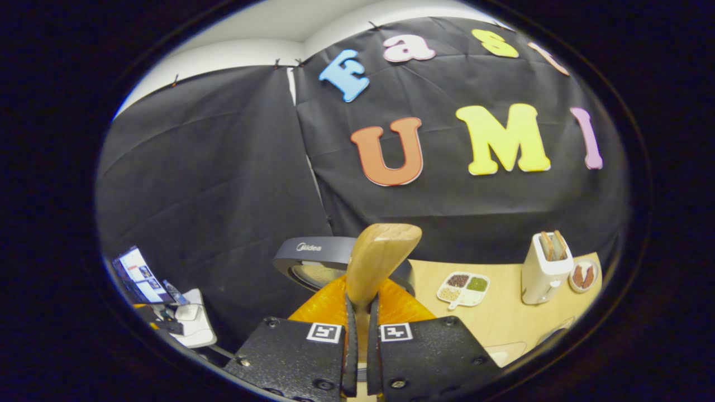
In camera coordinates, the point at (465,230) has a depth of 644 mm.
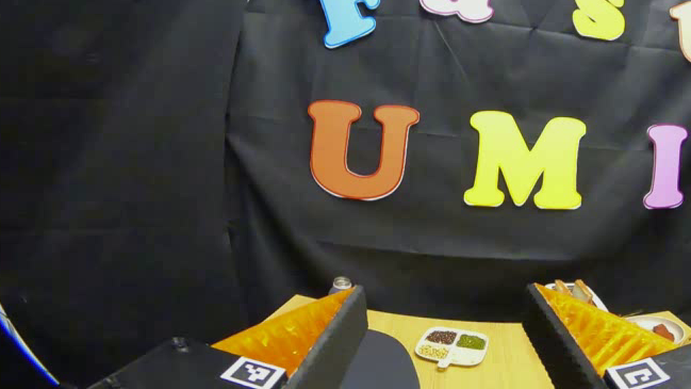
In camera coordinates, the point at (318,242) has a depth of 958 mm.
